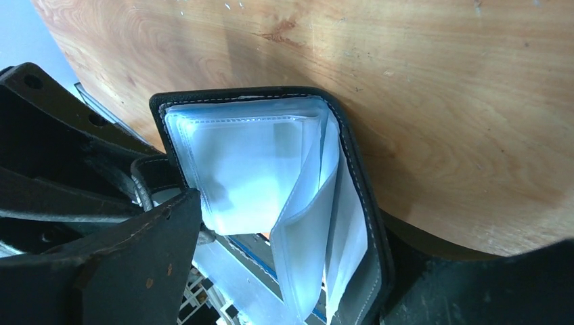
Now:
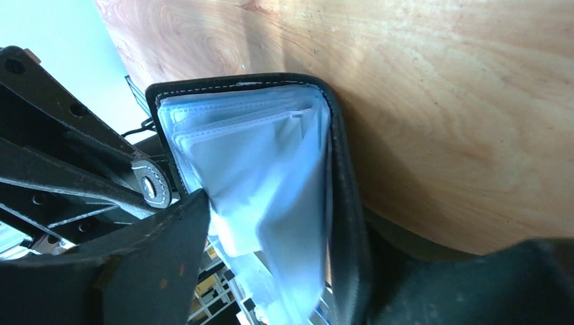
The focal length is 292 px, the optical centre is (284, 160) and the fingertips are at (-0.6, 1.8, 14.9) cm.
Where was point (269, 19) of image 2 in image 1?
[299, 52]
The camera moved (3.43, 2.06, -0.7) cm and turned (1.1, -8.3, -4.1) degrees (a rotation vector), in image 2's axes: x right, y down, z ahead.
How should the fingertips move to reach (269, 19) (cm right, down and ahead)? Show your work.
In image 1: (299, 52)
Lens distortion: small
With the camera's turn undone = (299, 52) rotated by (-1.1, 8.3, 4.1) degrees = (349, 59)
Disparity in x = 349 - 269 = 80 px
Pixels from centre = 349 - 284 = 65 px
Depth = (focal length * move right - pixels from centre * move ahead) / disparity = (292 * 3.43 - 65 * (-0.7)) / 80 = (1001.56 - (-45.5)) / 80 = 1047.06 / 80 = 13.1 cm
Right of the camera = (x - centre x) * depth / focal length = (269 - 284) * 13.1 / 292 = -0.7 cm
Down from the camera = (y - centre y) * depth / focal length = (19 - 160) * 13.1 / 292 = -6.3 cm
From the fingertips = (right, down, depth) - fingertips = (-0.7, -6.3, 13.1) - (-0.6, 1.8, 14.9) = (-0.1, -8.1, -1.8) cm
Would the fingertips close on that exact spot? no
